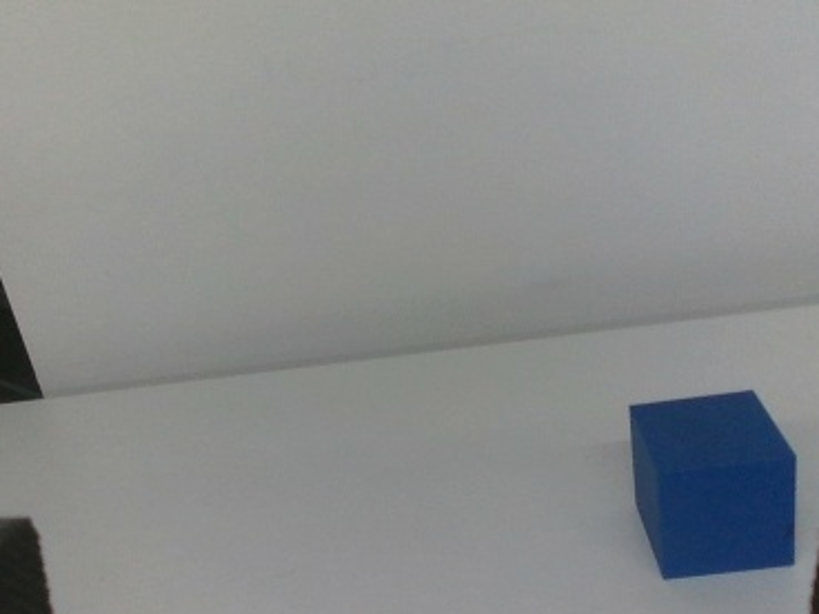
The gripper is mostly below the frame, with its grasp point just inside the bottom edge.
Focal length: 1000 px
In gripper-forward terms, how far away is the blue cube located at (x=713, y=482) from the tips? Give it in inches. 8.9 inches
